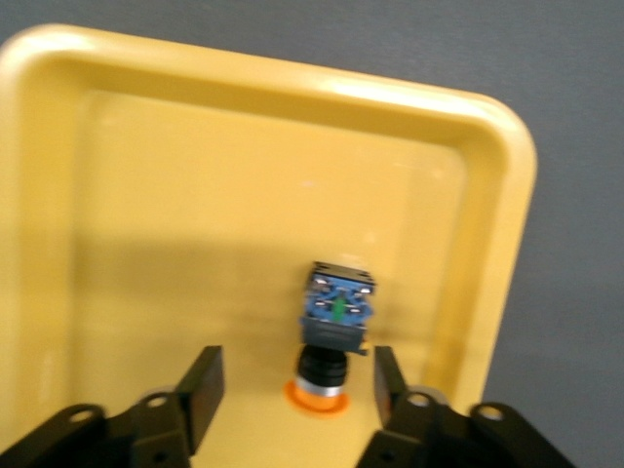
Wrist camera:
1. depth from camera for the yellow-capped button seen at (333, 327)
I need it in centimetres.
19.5 centimetres.
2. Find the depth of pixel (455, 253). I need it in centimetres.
21.5 centimetres.
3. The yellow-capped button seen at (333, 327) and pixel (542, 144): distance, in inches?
6.1 inches.
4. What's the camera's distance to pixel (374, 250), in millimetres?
219 millimetres.
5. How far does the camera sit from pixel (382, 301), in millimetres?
224 millimetres.
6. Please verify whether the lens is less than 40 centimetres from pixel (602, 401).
Yes.
